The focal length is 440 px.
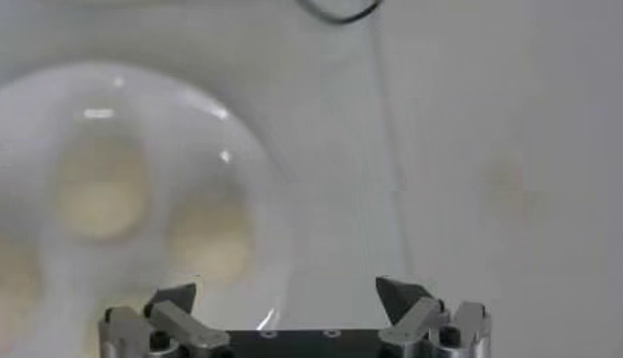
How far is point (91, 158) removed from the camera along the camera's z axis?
35.4 cm

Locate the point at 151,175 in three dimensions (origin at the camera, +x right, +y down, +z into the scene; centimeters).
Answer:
(-14.3, -0.3, 38.3)

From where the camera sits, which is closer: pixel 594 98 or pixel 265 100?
pixel 594 98

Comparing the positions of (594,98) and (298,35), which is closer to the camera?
(594,98)

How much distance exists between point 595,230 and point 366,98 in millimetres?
274

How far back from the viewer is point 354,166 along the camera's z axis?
0.529 m

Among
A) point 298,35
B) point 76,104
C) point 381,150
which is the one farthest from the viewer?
point 381,150

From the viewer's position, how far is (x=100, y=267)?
13.75 inches

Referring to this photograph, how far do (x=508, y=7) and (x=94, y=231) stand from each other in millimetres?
434

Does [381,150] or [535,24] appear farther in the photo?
[381,150]

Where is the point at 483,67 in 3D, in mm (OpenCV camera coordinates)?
(173, -113, 468)

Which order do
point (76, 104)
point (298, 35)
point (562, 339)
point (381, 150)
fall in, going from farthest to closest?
point (381, 150) > point (298, 35) > point (562, 339) > point (76, 104)

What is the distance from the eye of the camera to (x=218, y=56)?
0.446m

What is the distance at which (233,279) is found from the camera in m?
0.413

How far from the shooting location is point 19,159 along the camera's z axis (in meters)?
0.320

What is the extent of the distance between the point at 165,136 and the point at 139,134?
2.3 cm

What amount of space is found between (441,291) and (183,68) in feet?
1.263

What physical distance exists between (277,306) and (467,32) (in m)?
0.343

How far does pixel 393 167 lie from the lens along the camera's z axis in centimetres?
56.4

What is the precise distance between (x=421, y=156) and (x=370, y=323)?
20.6 centimetres

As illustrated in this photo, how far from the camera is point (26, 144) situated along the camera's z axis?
1.061 ft

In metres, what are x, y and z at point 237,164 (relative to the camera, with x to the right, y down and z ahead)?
(-0.073, -0.014, 0.425)

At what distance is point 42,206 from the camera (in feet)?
1.076
